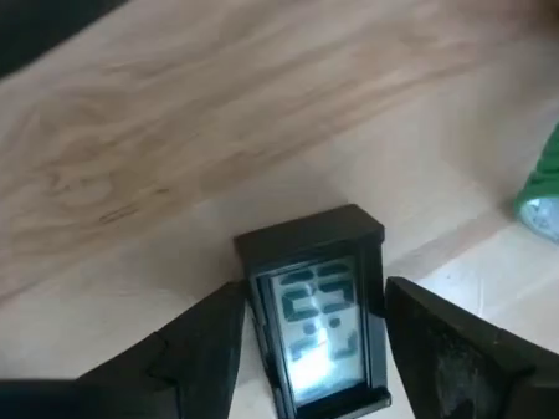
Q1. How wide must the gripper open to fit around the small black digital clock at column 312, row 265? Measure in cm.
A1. Somewhere near 3.3 centimeters.

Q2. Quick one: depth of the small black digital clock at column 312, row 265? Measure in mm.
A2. 95 millimeters, roughly.

